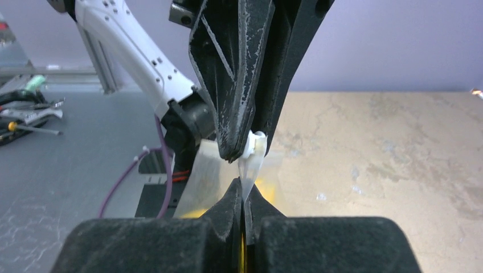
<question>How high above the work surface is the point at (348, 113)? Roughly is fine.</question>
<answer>approx. 0 mm</answer>
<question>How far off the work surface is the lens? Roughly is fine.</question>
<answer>approx. 363 mm</answer>
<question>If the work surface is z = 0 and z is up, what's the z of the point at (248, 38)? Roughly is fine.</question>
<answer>approx. 323 mm</answer>
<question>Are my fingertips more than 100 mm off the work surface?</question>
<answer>yep</answer>
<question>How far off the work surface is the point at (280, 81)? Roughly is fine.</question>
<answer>approx. 304 mm</answer>
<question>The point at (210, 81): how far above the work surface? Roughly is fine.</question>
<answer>approx. 291 mm</answer>
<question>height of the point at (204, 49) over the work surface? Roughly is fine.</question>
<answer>approx. 301 mm</answer>
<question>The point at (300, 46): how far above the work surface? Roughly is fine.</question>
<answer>approx. 316 mm</answer>
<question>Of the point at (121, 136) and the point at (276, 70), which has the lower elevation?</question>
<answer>the point at (121, 136)</answer>
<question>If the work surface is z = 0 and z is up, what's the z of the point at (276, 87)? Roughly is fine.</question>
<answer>approx. 302 mm</answer>
